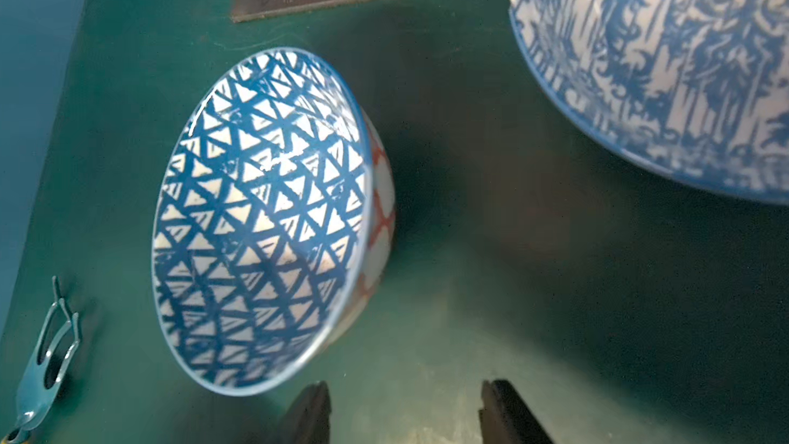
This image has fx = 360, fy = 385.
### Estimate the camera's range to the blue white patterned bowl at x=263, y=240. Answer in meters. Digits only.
0.167

